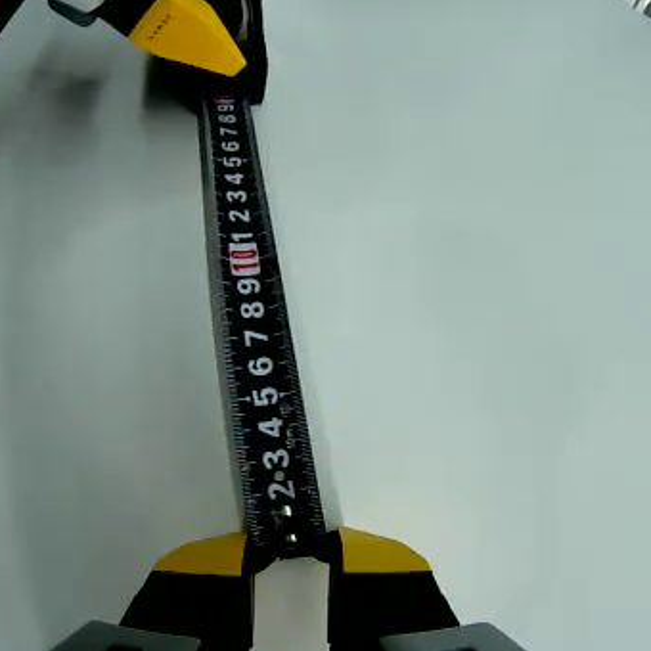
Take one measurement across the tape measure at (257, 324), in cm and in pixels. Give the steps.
Actual size ≈ 2.3 cm
Edges: (217, 332), (288, 319)
Size in pixels = √((288 - 217)² + (332 - 319)²) = 72 px
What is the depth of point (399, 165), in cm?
17.1
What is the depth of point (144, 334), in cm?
14.8
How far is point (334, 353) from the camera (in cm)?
14.5
